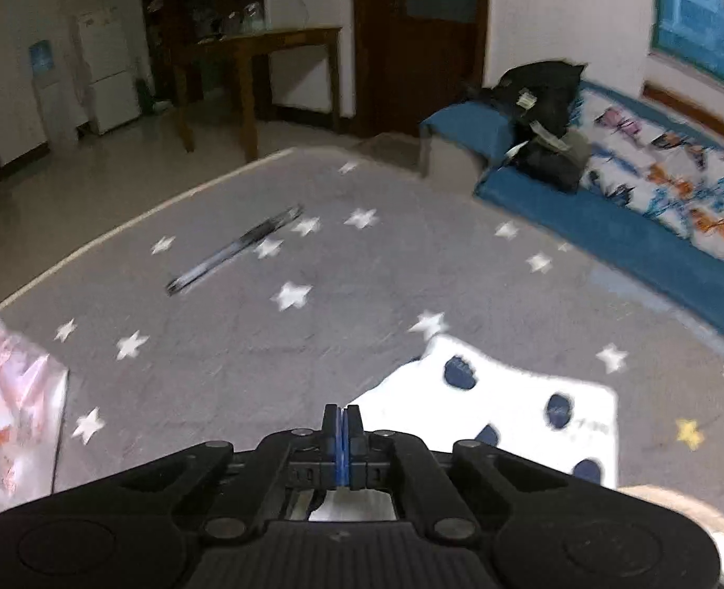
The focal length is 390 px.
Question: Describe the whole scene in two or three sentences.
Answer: A black gripper points over a surface with a grey, star-patterned covering, where a pen and a white cloth with dark spots are lying. A pink, plastic-looking item is at the left edge. Behind it are a blue seat with dark bags and patterned fabric on it, a brown table and a dark door.

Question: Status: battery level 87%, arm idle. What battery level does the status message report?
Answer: The reported battery level is 87%.

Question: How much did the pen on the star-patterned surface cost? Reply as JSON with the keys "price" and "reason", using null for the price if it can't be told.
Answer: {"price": null, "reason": "The photo doesn't show what the pen cost."}

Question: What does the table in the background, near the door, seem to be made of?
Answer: Brown wood

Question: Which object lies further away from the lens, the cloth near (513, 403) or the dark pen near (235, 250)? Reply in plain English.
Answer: From the camera's viewpoint, the farther of the cloth near (513, 403) and the dark pen near (235, 250) is the dark pen.

